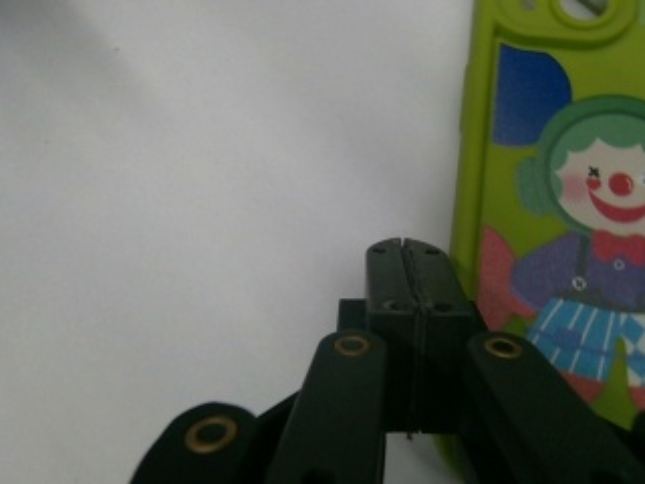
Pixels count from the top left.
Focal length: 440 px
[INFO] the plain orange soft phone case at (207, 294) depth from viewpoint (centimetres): no plain orange soft phone case in view
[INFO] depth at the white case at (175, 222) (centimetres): not in the image
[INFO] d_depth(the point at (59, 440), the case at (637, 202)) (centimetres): 2.0
